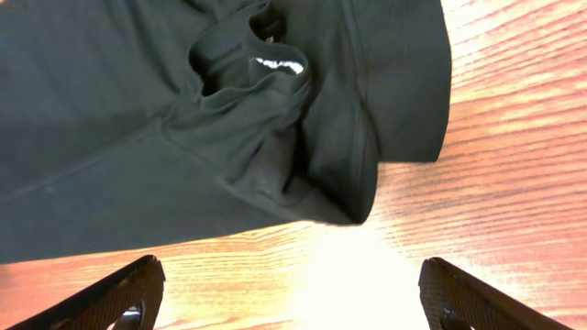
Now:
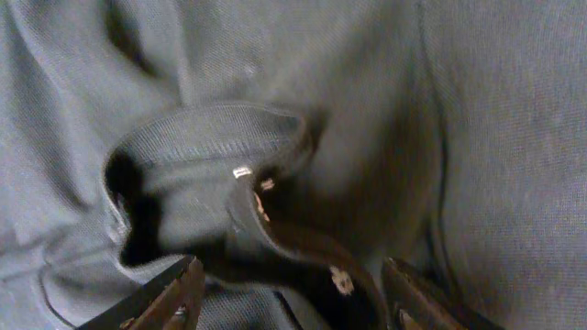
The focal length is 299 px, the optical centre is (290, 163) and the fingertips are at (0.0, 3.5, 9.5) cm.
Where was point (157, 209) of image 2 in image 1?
[216, 83]
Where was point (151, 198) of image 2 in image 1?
[212, 77]
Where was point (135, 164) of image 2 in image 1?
[200, 57]
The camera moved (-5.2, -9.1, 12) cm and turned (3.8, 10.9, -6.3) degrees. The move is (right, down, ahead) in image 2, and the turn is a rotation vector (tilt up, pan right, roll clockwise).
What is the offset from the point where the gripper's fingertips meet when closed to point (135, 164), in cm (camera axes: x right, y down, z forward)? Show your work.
Same point in image 1: (200, 57)
Lens distortion: small
With the camera's turn undone = (200, 57) rotated by (-3.8, -10.9, 6.3) degrees = (149, 59)
Shift in y = 59 - 164 = -105 px
Pixels from centre = 59 - 163 = -104 px
Depth = (focal length * move down - pixels from centre * move ahead) / shift = (299 * (-9.1) - (-104) * 12) / (-105) = (-2720.9 - (-1248)) / (-105) = -1472.9 / (-105) = 14.0 cm
Right of the camera = (x - centre x) * depth / focal length = (135 - 290) * 14.0 / 299 = -7.3 cm
Down from the camera = (y - centre y) * depth / focal length = (164 - 163) * 14.0 / 299 = 0.0 cm
Offset = (right, down, depth) - fingertips = (-7.3, 0.0, 14.0) - (0.0, 3.5, 9.5) = (-7.3, -3.5, 4.5) cm
Between the fingers? no
